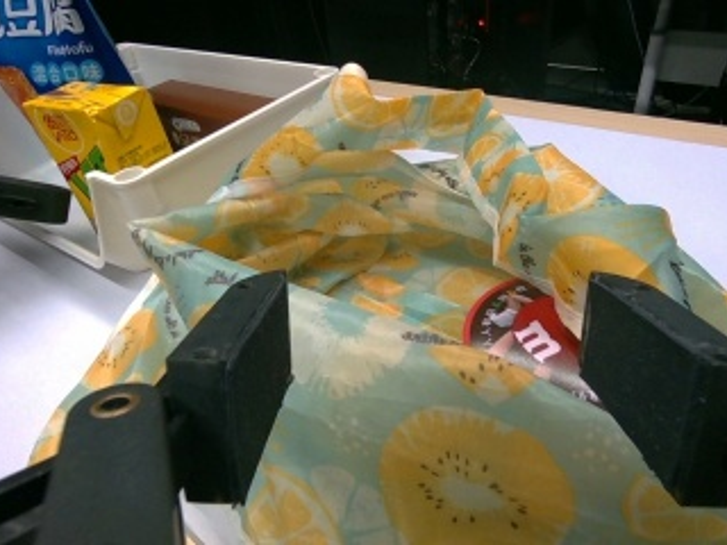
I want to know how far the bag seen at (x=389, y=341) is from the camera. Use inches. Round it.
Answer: Around 5 inches
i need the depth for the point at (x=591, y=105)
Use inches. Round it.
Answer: Around 74 inches
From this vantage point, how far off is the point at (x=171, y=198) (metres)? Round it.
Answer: Around 0.30 metres
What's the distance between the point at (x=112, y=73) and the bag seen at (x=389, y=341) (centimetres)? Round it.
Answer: Around 36 centimetres
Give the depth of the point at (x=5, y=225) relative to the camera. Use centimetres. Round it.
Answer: Around 42 centimetres
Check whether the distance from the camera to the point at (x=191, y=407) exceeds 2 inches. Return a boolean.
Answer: True
